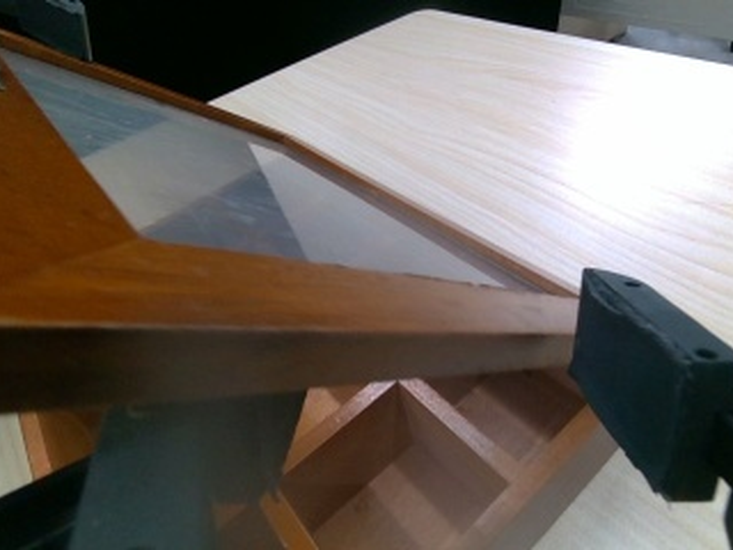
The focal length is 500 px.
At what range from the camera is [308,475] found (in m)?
0.182

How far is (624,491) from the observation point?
191mm

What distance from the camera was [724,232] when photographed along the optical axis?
0.909ft

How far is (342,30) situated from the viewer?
3.292ft

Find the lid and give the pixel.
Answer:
(205, 310)

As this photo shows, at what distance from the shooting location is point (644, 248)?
0.923 feet

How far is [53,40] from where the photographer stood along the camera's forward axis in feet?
0.821

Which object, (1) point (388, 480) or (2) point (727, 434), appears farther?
(1) point (388, 480)

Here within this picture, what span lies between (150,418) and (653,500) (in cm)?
19.9

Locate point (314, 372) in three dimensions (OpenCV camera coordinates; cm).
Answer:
(-0.7, 1.4, 7.2)

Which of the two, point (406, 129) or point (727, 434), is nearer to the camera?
point (727, 434)

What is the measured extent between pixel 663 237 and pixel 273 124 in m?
0.370

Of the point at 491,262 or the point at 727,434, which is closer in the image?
the point at 727,434

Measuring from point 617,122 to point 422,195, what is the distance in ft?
0.567

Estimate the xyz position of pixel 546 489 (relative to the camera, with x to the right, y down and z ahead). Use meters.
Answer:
(0.058, 0.069, 0.156)

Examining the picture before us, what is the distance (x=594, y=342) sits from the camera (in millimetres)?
89

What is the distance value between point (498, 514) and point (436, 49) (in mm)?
539

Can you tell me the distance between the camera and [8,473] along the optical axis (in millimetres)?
261
